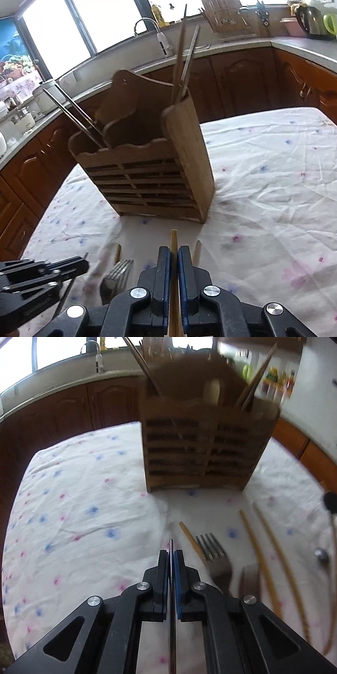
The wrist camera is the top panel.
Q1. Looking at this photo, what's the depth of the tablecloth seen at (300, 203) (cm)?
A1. 20.1 cm

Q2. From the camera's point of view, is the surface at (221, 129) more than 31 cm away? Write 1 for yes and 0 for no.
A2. 1

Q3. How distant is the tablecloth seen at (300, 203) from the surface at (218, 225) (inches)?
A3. 4.0 in

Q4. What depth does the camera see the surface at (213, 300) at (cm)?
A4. 6.3 cm

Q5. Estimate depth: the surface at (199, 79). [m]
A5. 1.086 m

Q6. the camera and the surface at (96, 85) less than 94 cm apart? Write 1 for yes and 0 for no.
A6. 0

